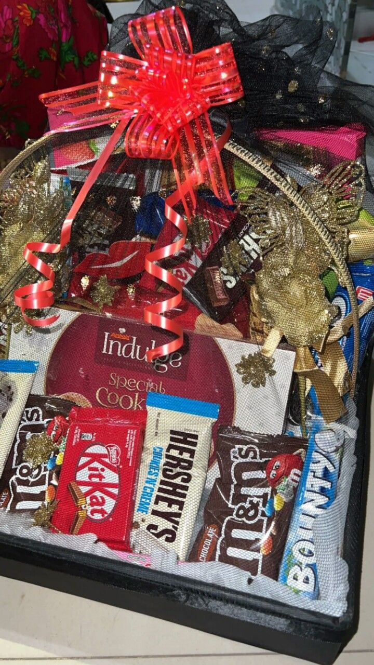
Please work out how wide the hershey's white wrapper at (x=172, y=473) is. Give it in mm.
61 mm
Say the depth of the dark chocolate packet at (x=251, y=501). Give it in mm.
844 mm
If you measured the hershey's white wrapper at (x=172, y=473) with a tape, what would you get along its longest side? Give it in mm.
148 mm
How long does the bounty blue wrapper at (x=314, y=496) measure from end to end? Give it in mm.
178 mm
